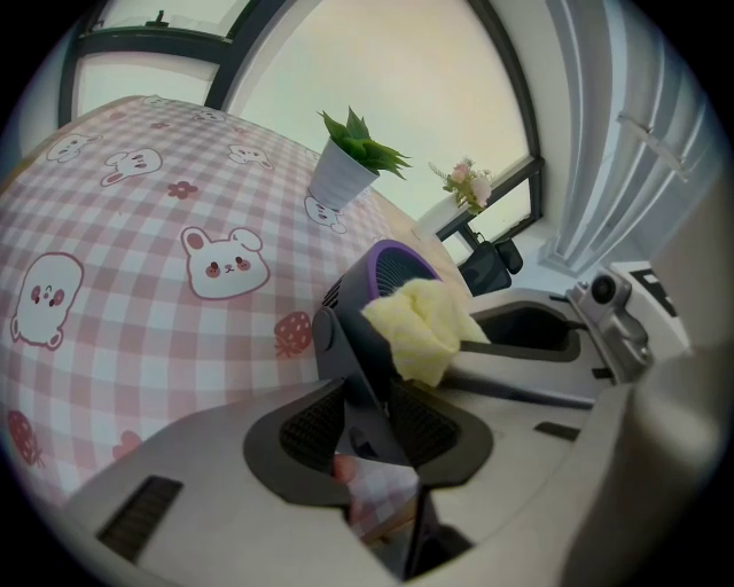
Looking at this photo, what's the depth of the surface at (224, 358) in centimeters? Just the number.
9.9
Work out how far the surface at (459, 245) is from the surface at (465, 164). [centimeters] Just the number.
138.5
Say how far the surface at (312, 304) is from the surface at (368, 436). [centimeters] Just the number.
12.8
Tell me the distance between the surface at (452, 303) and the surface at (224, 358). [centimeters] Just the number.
14.8
